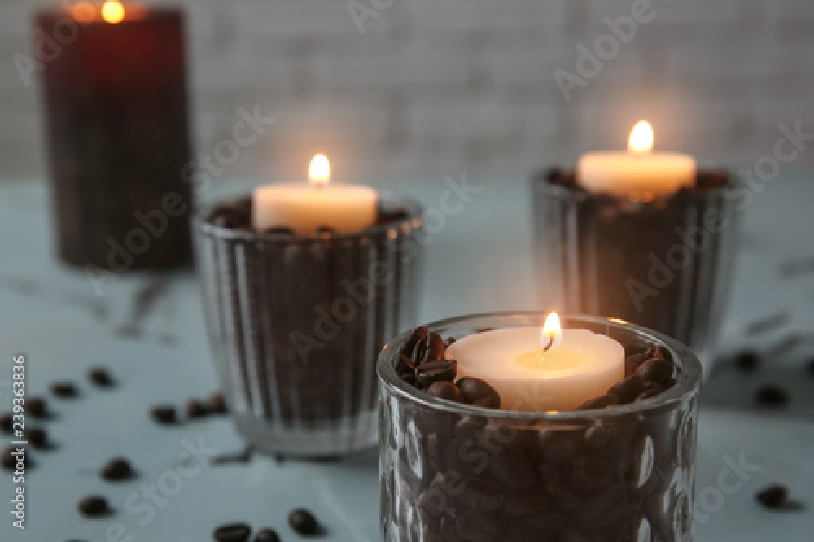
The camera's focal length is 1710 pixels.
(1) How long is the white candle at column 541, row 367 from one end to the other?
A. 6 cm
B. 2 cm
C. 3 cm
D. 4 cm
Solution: D.
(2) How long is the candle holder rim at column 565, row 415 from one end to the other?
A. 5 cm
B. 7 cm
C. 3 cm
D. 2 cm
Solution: B.
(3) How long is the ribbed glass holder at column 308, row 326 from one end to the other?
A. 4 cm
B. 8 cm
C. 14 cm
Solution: B.
